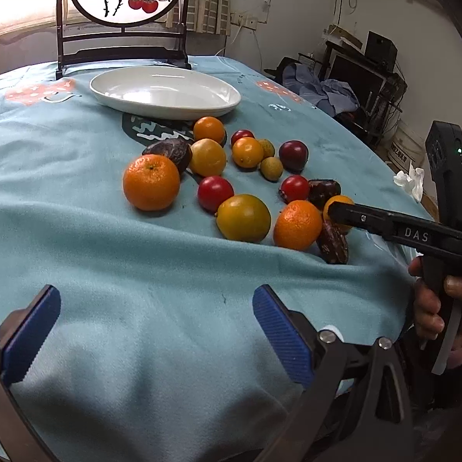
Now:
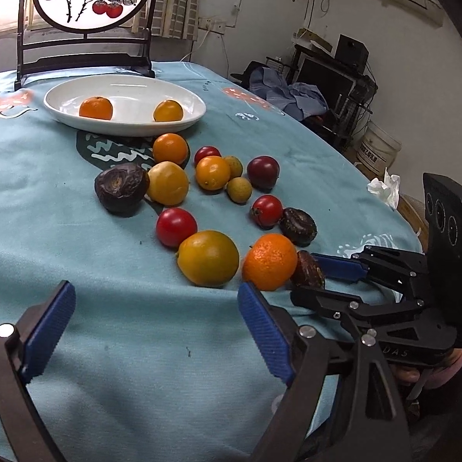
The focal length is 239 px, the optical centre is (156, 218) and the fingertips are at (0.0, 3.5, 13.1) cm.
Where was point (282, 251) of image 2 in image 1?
[309, 212]
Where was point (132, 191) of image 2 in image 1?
[177, 162]
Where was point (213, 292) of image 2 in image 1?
[248, 245]
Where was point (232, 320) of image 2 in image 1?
[264, 273]
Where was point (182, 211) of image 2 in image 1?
[221, 179]
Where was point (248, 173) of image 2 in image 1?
[279, 155]
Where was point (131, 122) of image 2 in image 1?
[172, 106]
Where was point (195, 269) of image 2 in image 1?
[232, 226]
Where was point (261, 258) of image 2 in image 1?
[290, 217]
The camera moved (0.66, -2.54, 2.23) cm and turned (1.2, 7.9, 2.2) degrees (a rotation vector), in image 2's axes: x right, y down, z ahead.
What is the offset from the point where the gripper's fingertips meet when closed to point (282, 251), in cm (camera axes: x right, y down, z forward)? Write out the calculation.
Match in image 1: (309, 212)
Lens distortion: too large to triangulate
Depth by eye ≈ 14.4 cm
Right of the camera ≈ 8.5 cm
Down from the camera ≈ 2.2 cm
From the fingertips = (right, down, depth) - fingertips = (8.5, 2.2, 14.4) - (0.0, 3.5, 13.1) = (8.5, -1.3, 1.3) cm
Between the fingers? no
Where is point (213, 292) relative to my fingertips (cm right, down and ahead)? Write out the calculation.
Match in image 1: (248, 245)
Lens distortion: small
With the camera's turn undone = (248, 245) rotated by (-1.2, -7.9, -2.2) degrees = (213, 246)
Shift in y = 246 - 292 = -46 px
Pixels from centre = 246 - 218 = 28 px
Depth = (focal length * move down - pixels from centre * move ahead) / shift = (239 * (-2.54) - 28 * 2.23) / (-46) = (-607.06 - 62.44) / (-46) = -669.5 / (-46) = 14.6 cm
Right of the camera ≈ 3.7 cm
Down from the camera ≈ 4.8 cm
From the fingertips = (right, down, depth) - fingertips = (3.7, 4.8, 14.6) - (0.0, 3.5, 13.1) = (3.7, 1.3, 1.5) cm
Between the fingers? maybe
